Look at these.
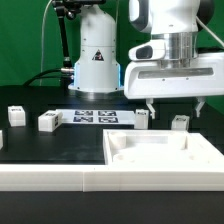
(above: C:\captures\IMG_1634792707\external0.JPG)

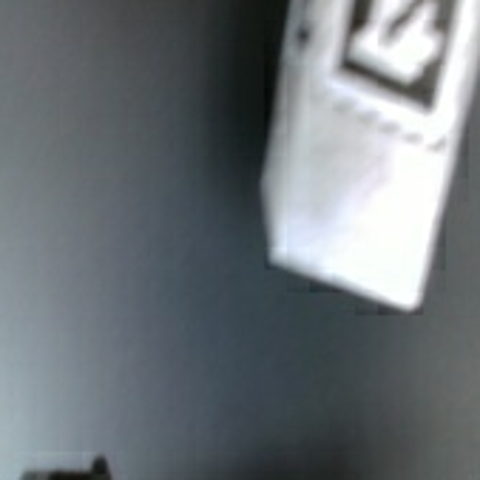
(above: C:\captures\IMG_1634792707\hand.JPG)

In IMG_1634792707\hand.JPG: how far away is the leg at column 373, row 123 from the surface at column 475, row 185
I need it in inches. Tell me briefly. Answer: Around 2 inches.
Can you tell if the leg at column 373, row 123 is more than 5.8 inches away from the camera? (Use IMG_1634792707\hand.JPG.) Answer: no
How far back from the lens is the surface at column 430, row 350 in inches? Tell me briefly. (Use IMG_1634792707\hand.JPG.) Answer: Close to 5 inches.
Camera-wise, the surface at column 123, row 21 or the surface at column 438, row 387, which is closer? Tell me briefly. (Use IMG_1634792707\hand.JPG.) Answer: The closer one is the surface at column 123, row 21.
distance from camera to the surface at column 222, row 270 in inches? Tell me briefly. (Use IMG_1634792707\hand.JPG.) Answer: 5 inches, roughly.
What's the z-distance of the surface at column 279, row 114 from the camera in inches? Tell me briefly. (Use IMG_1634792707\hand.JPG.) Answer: Roughly 4 inches.
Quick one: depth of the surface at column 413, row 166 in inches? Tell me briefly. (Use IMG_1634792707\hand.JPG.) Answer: Around 3 inches.
